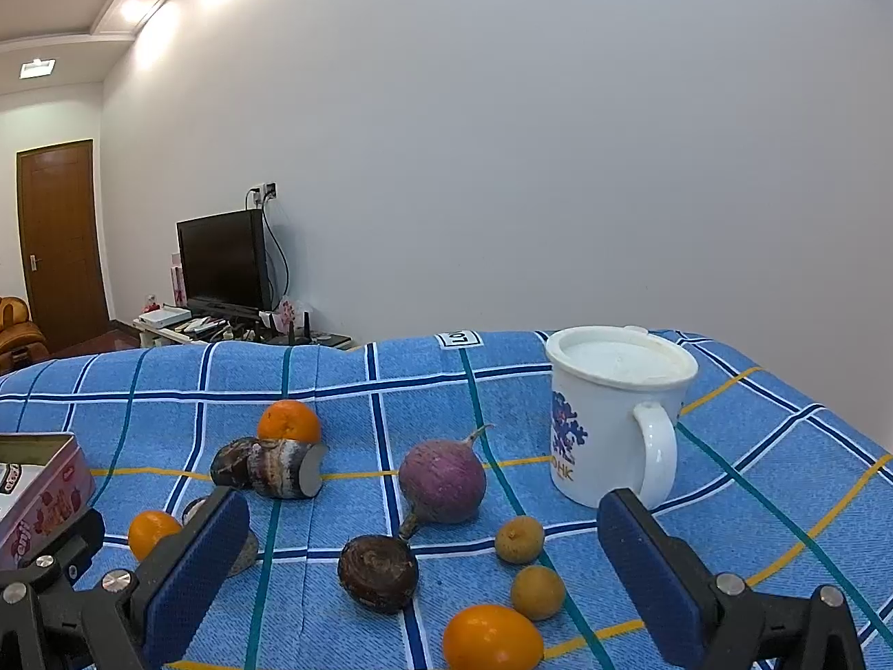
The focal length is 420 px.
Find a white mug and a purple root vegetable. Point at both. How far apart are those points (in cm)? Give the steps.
White mug: pixel (621, 383), depth ≈ 20.7 cm
Purple root vegetable: pixel (441, 477), depth ≈ 22.5 cm
Gap in the image plane ≈ 10.8 cm
Depth gap = 22.5 − 20.7 = 1.8 cm
Straight-line distance = √(gap in the image plane² + depth gap²) = √(10.8² + 1.8²) = 10.9 cm
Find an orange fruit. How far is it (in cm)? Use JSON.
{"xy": [491, 645], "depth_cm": 14.0}
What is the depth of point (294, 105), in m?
1.458
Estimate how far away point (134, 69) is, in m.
2.185
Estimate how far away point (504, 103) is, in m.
1.045
